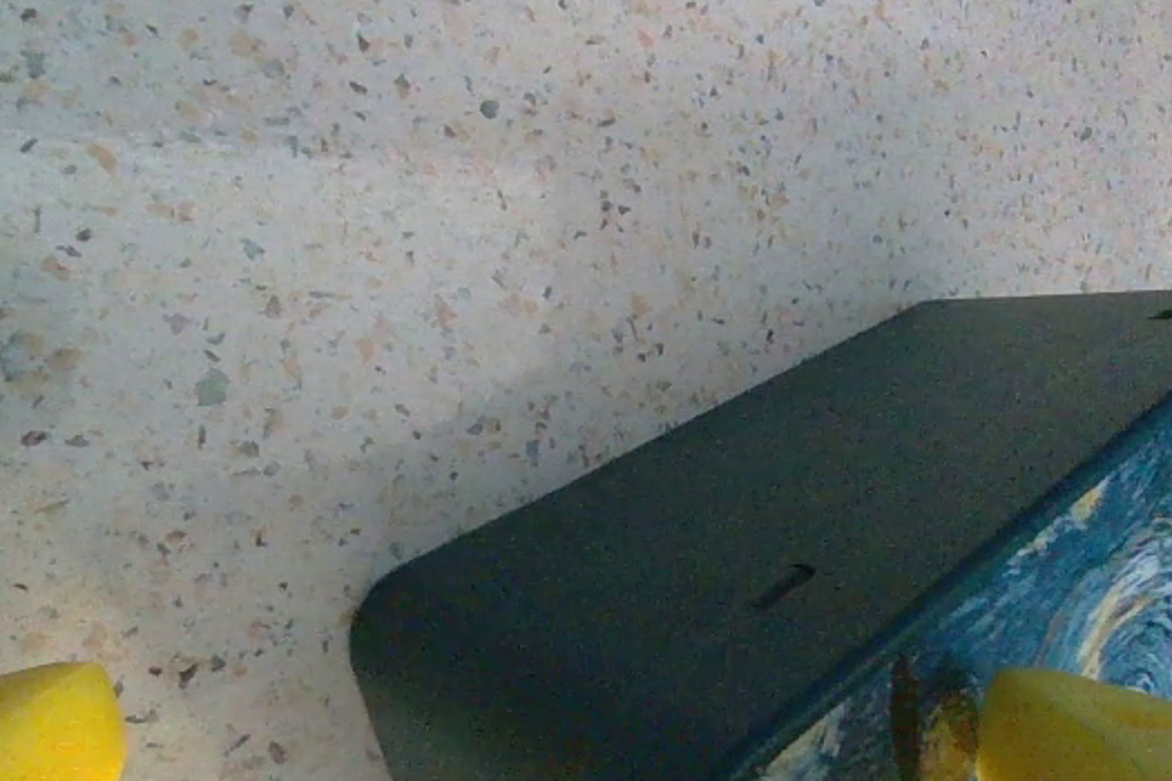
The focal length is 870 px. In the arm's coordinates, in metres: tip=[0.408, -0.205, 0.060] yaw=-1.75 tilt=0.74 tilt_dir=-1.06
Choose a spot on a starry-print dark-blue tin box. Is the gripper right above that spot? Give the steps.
Starry-print dark-blue tin box: pixel (630, 686)
Spot straight below the gripper: (540, 712)
Gap right in the image ≈ 0.003 m
Gap up in the image ≈ 0.006 m
Image right, in the arm's axes = (cos(yaw), sin(yaw)) = (cos(-1.75), sin(-1.75)) = (-0.178, -0.984)
Image up, in the arm's axes = (-sin(yaw), cos(yaw)) = (0.984, -0.178)
Move = gap right * image right + gap up * image up = 0.003 * (-0.178, -0.984) + 0.006 * (0.984, -0.178) = (0.005, -0.004) m
Target = tip + move = (0.408, -0.205) + (0.005, -0.004) = (0.413, -0.209) m
Length of the move = sqrt(0.005^2 + (-0.004)^2) = 0.006 m
Lined up (within 0.02 m)? 0.006 < 0.02, so yes
